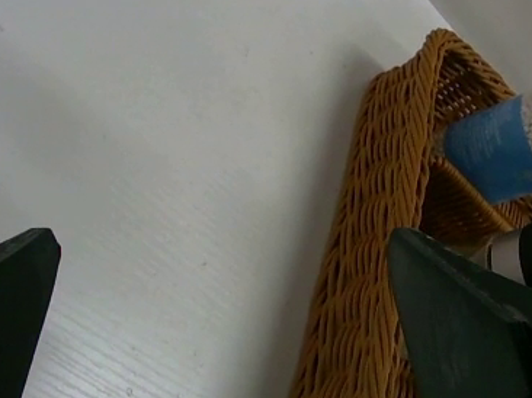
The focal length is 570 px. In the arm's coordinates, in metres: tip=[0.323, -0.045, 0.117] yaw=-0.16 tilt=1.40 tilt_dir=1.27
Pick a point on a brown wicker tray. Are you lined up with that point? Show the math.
Brown wicker tray: pixel (353, 394)
Where the gripper would land, going straight down: (55, 314)
Error right in the picture ~ 0.119 m
Error up in the picture ~ -0.025 m
Picture right, in the arm's axes = (cos(yaw), sin(yaw)) = (cos(-0.16), sin(-0.16)) = (0.987, -0.159)
Picture up, in the arm's axes = (-sin(yaw), cos(yaw)) = (0.159, 0.987)
Move = error right * picture right + error up * picture up = 0.119 * (0.987, -0.159) + (-0.025) * (0.159, 0.987) = (0.113, -0.044) m
New position = tip + move = (0.323, -0.045) + (0.113, -0.044) = (0.436, -0.089) m
Length of the move = sqrt(0.113**2 + (-0.044)**2) = 0.121 m
Lined up (within 0.02 m)? 0.121 >= 0.02, so no
